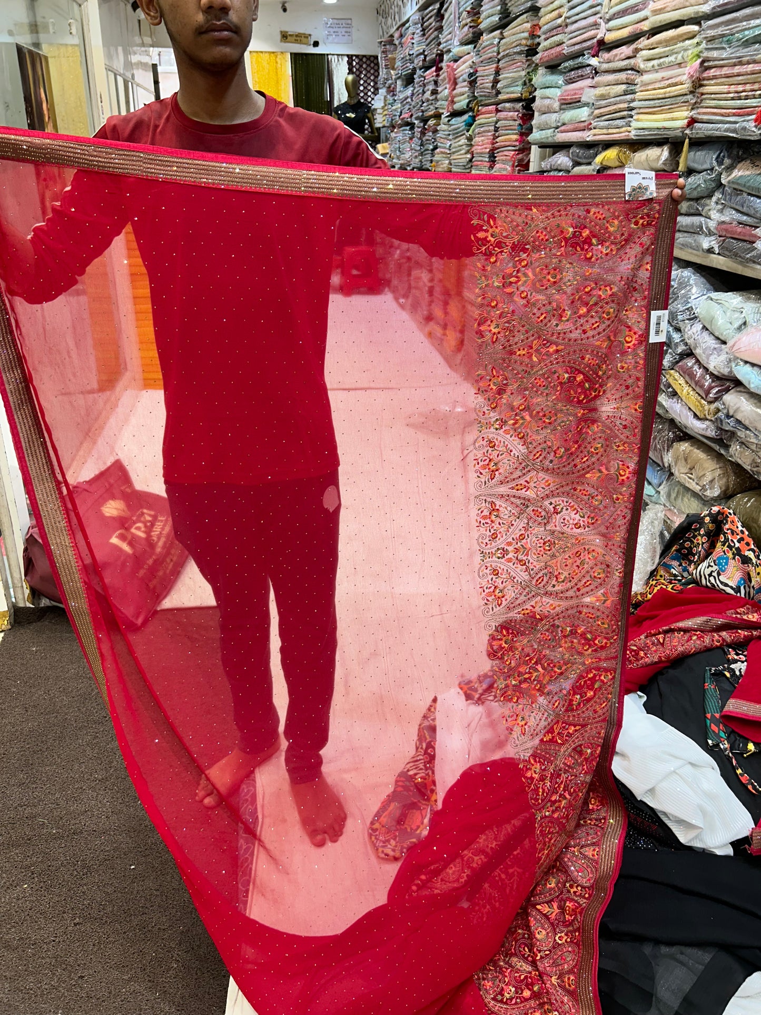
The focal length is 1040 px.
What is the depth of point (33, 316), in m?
1.849
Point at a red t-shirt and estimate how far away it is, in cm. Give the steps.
Pixel: (231, 283)
Endpoints: (175, 100), (276, 478)
Span in the image = √((276 − 175)² + (478 − 100)²) = 391 px
Real span ≈ 67.0 cm
Distance from the camera = focal length × real span / span in the image = 1040 × 67.0 / 391 = 178.2 cm
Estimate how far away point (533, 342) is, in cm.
188.8
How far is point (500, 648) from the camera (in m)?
1.990
